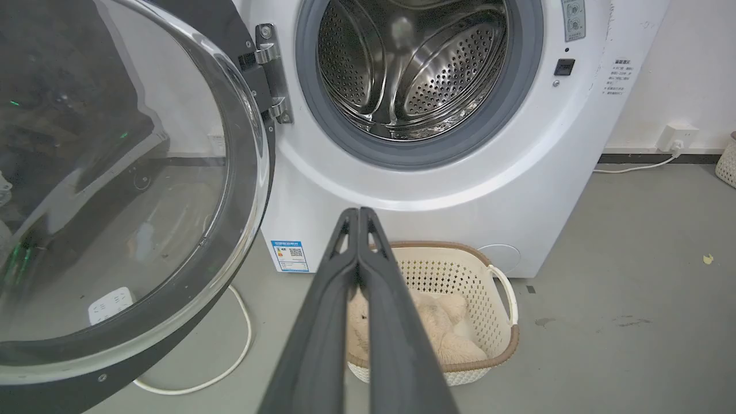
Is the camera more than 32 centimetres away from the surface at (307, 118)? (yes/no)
yes
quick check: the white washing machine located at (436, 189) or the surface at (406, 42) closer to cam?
white washing machine located at (436, 189)
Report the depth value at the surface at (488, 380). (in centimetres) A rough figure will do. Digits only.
51
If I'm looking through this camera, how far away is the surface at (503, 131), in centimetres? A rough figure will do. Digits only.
44
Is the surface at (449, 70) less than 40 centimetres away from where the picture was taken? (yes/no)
no
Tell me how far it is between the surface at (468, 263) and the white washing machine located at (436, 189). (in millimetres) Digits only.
174
